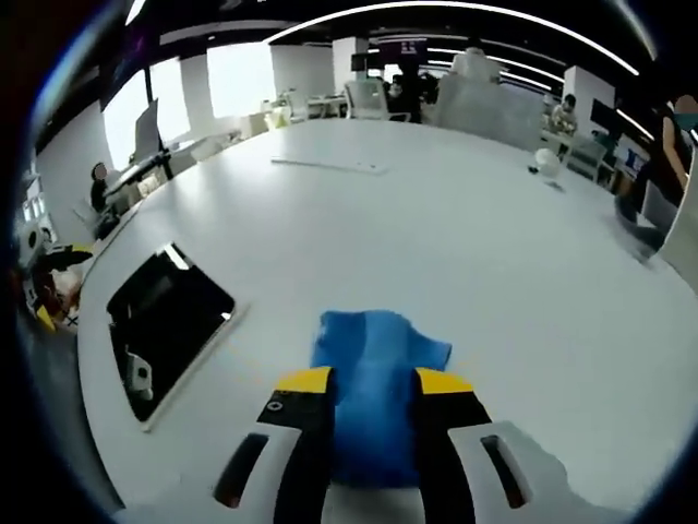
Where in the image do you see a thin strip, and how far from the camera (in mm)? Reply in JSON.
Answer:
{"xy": [327, 167], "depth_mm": 418}

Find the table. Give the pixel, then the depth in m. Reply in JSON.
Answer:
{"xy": [491, 252], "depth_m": 0.226}

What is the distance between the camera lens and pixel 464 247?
0.232m

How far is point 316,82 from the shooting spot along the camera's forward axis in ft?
14.807

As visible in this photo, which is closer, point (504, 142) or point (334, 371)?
point (334, 371)

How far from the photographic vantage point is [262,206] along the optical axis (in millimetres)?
313

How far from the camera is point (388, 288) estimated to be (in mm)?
195

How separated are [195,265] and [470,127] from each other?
0.973 meters

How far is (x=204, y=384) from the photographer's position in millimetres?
128

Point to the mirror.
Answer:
(165, 321)

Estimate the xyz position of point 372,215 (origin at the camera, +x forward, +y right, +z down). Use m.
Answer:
(0.280, 0.010, -0.063)

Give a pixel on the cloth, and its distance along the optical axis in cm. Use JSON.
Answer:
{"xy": [376, 345], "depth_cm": 13.1}

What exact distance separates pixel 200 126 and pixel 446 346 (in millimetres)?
5453

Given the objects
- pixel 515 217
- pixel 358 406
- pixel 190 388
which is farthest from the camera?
pixel 515 217

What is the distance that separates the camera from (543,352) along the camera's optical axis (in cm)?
13.8

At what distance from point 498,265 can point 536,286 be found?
4.7 centimetres

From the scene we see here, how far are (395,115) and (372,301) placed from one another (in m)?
2.194

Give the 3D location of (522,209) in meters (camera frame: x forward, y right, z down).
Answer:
(0.302, 0.257, -0.094)

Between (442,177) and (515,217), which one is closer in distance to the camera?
(515,217)

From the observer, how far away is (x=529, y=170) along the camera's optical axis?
0.456m

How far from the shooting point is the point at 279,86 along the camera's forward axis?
396.8 centimetres
